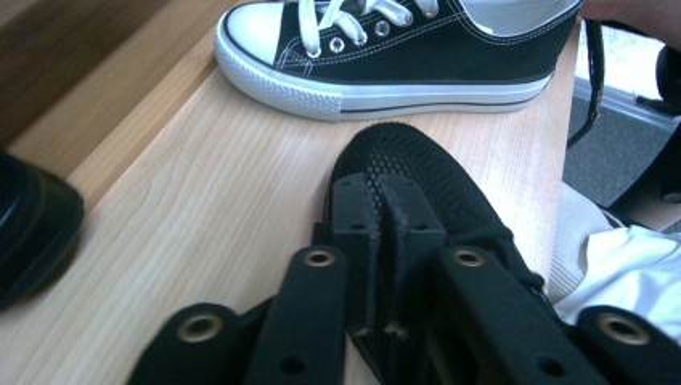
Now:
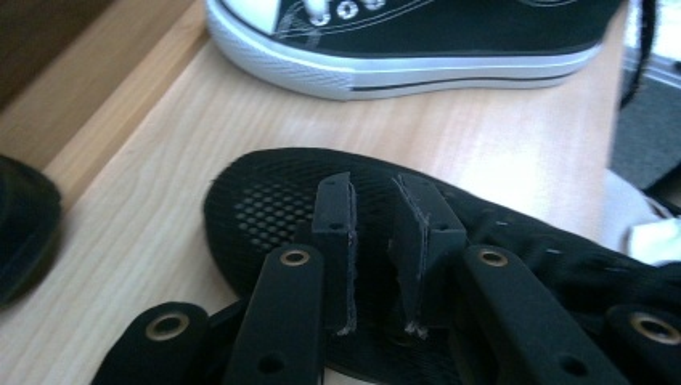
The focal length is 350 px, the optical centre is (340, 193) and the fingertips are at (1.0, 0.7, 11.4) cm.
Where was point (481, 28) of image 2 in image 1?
[450, 60]
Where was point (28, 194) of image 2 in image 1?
[57, 197]
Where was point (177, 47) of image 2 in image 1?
[188, 74]
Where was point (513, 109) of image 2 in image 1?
[480, 130]
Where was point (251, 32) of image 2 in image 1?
[254, 63]
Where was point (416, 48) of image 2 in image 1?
[395, 77]
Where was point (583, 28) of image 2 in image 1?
[536, 61]
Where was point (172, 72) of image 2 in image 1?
[183, 96]
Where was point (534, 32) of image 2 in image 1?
[495, 65]
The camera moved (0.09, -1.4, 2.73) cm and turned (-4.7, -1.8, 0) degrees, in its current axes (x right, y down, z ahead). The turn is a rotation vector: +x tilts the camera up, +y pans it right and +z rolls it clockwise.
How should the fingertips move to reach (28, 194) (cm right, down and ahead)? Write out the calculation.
In image 1: (57, 197)
Lens distortion: small
Without the rotation = (57, 197) rotated by (4.7, 1.8, 0) degrees = (74, 168)
Parallax in x = 74 - 28 = 46 px
Pixels from centre = 74 - 340 = -266 px
Depth = (focal length * move right - pixels from centre * move ahead) / parallax = (350 * 0.09 - (-266) * 2.73) / 46 = (31.5 - (-726.18)) / 46 = 757.68 / 46 = 16.5 cm
Right of the camera ~ -14.9 cm
Down from the camera ~ 0.1 cm
From the fingertips = (right, down, depth) - fingertips = (-14.9, 0.1, 16.5) - (1.0, 0.7, 11.4) = (-15.9, -0.6, 5.1) cm
Between the fingers? no
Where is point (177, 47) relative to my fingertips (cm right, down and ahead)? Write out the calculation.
In image 1: (188, 74)
Lens distortion: small
Without the rotation = (188, 74) rotated by (4.7, 1.8, 0) degrees = (196, 43)
Parallax in x = 196 - 177 = 19 px
Pixels from centre = 196 - 340 = -144 px
Depth = (focal length * move right - pixels from centre * move ahead) / parallax = (350 * 0.09 - (-144) * 2.73) / 19 = (31.5 - (-393.12)) / 19 = 424.62 / 19 = 22.3 cm
Right of the camera ~ -10.5 cm
Down from the camera ~ -9.4 cm
From the fingertips = (right, down, depth) - fingertips = (-10.5, -9.4, 22.3) - (1.0, 0.7, 11.4) = (-11.5, -10.1, 10.9) cm
Between the fingers? no
